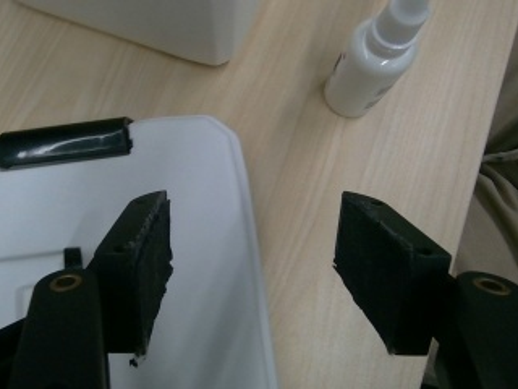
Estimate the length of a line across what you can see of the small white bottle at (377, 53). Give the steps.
Real size ≈ 2.7 cm
Endpoints: (353, 37), (404, 71)
Size in pixels = sqrt((404 - 353)^2 + (71 - 37)^2) = 61 px
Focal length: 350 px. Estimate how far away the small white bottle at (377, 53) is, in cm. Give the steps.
Depth = focal length * real size / size in pixels = 350 * 2.7 / 61 = 15.5 cm
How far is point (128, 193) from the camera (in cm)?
17.3
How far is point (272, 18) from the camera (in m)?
0.217
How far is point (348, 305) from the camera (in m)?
0.186
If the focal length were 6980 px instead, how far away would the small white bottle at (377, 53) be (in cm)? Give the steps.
Depth = focal length * real size / size in pixels = 6980 * 2.7 / 61 = 309.0 cm
